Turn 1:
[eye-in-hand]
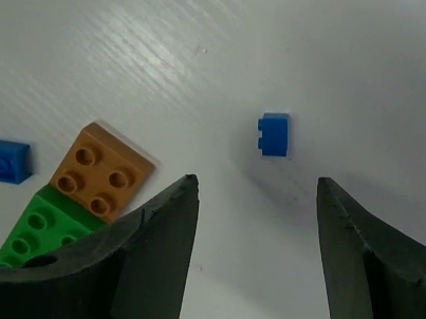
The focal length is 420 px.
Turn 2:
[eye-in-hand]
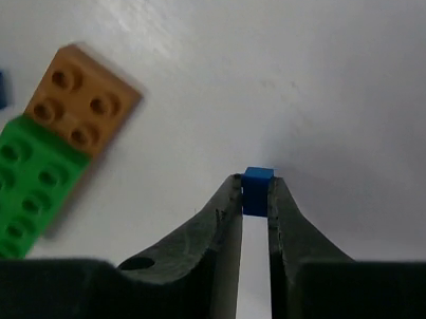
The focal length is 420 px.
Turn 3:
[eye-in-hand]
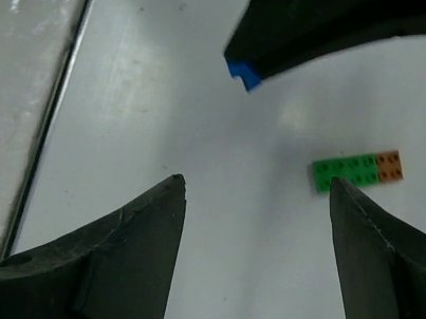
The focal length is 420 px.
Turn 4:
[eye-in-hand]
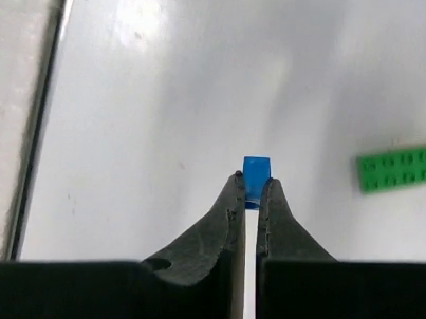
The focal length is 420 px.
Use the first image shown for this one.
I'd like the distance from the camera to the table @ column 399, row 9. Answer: Looking through the camera, the table @ column 399, row 9 is about 14 cm away.
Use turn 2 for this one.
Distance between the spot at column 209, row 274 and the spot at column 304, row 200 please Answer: A string stretched from the spot at column 209, row 274 to the spot at column 304, row 200 would measure 10 cm.
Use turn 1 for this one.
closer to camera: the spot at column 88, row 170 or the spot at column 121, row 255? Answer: Out of the spot at column 88, row 170 and the spot at column 121, row 255, closest to the camera is the spot at column 121, row 255.
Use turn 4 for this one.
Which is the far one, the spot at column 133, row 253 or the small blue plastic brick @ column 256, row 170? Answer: Looking at the spot at column 133, row 253 and the small blue plastic brick @ column 256, row 170, the one further back is the spot at column 133, row 253.
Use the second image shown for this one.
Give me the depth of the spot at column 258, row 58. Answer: The range from the camera to the spot at column 258, row 58 is 14 cm.
